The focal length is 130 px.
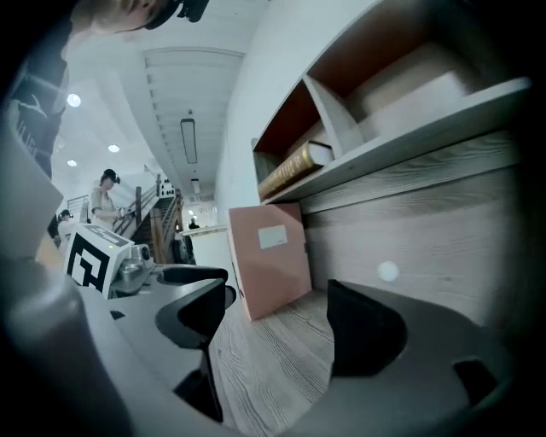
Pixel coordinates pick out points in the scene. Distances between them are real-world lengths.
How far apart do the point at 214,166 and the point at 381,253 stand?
3.86m

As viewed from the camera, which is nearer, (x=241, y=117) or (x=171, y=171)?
(x=241, y=117)

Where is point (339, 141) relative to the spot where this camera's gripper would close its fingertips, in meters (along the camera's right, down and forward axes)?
(0.107, -0.171, 0.061)

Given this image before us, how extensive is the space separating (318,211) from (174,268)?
37.7 cm

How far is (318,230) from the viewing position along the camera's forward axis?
0.40 metres

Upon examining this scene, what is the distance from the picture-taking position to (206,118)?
1699 millimetres

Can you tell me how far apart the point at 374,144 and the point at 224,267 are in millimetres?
1074

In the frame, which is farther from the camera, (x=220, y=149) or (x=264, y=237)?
(x=220, y=149)

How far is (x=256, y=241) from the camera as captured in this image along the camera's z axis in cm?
34.1

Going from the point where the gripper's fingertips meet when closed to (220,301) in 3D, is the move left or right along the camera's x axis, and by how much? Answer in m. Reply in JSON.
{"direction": "left", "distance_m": 0.028}

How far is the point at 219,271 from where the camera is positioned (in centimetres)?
18.8

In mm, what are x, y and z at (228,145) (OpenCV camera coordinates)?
(-616, -993, 1573)

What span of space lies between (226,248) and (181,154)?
2.76 meters

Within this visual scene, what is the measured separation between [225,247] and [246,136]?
2.923 ft

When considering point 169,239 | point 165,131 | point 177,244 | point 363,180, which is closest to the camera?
point 363,180

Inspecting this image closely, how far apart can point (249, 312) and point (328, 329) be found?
0.21 m

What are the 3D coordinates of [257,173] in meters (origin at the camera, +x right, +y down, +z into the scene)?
(-0.058, -0.160, 0.446)

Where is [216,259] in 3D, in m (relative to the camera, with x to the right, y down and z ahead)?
(-0.438, 0.318, 0.919)

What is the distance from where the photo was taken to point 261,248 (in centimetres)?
34.5

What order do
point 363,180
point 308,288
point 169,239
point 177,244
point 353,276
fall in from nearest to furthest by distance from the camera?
point 363,180
point 353,276
point 308,288
point 169,239
point 177,244

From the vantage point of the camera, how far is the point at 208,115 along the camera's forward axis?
65.17 inches

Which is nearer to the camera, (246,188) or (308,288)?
(308,288)

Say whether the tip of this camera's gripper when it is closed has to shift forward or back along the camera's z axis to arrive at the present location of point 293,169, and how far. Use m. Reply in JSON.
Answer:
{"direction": "forward", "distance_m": 0.120}

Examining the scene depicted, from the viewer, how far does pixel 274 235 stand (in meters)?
0.37

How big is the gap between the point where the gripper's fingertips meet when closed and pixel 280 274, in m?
0.28

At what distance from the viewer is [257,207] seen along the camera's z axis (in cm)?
35.5

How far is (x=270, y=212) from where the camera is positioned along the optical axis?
1.224 feet
